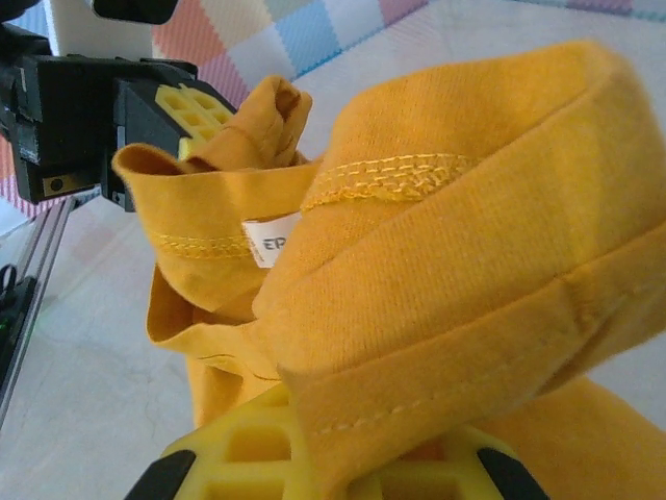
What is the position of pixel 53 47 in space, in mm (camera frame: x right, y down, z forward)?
(-121, -90, 178)

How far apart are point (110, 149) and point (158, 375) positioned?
19.7cm

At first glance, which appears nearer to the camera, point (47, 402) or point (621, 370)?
point (621, 370)

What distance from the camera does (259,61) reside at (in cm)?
66.9

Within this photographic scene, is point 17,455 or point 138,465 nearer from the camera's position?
point 138,465

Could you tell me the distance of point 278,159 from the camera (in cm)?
14.1

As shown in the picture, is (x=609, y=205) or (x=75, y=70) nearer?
(x=609, y=205)

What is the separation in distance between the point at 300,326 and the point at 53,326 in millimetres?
477

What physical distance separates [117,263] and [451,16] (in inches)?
21.95

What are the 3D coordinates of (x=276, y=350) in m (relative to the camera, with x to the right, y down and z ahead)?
(-0.008, 0.016, 0.064)

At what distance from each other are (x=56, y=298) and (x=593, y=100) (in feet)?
1.822

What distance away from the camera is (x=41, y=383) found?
0.376 metres

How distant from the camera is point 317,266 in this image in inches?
2.43

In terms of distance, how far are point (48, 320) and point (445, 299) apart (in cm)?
51.4

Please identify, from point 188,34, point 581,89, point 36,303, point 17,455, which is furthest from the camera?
point 188,34

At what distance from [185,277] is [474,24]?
567 millimetres

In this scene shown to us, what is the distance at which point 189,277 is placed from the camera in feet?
0.383

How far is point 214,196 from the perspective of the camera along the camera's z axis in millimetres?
107

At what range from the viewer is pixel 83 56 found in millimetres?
182

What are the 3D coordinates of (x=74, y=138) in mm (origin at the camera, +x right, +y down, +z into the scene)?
(-112, -50, 179)

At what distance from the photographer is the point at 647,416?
184 mm

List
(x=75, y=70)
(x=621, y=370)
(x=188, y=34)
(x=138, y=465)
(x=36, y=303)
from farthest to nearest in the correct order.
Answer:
1. (x=188, y=34)
2. (x=36, y=303)
3. (x=138, y=465)
4. (x=621, y=370)
5. (x=75, y=70)

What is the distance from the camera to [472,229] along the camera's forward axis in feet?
0.175
